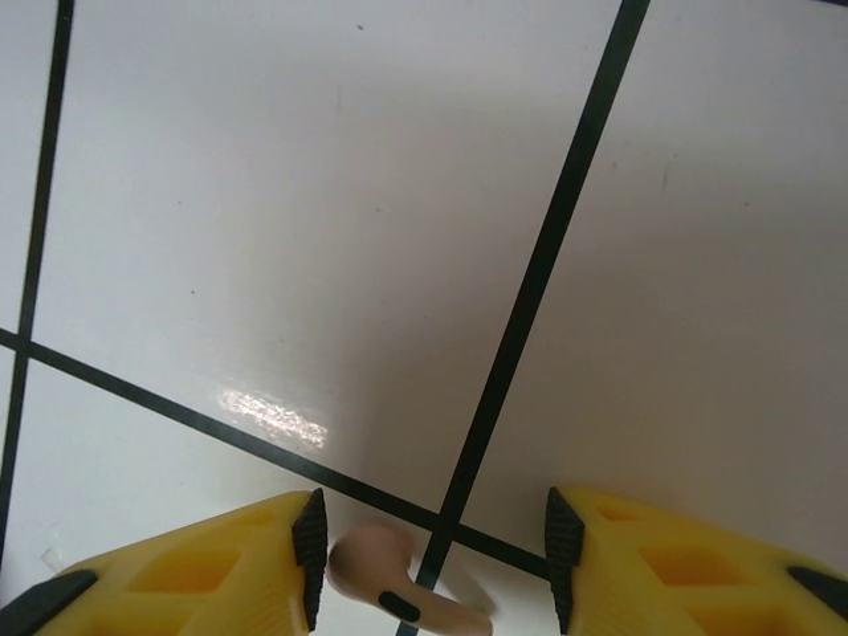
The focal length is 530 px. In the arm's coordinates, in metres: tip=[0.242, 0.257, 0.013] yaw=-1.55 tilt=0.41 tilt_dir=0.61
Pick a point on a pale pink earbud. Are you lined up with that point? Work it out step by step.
Pale pink earbud: pixel (386, 583)
Going straight down, the gripper lands at: (441, 504)
Error right in the image ≈ -0.007 m
Error up in the image ≈ -0.011 m
Image right, in the arm's axes = (cos(yaw), sin(yaw)) = (cos(-1.55), sin(-1.55)) = (0.021, -1.000)
Image up, in the arm's axes = (-sin(yaw), cos(yaw)) = (1.000, 0.021)
Move = error right × image right + error up × image up = -0.007 × (0.021, -1.000) + (-0.011) × (1.000, 0.021) = (-0.011, 0.007) m
Target = tip + move = (0.242, 0.257) + (-0.011, 0.007) = (0.231, 0.264) m
Length of the move = √((-0.011)² + 0.007²) = 0.013 m
Lined up (within 0.02 m)? 0.013 < 0.02, so yes
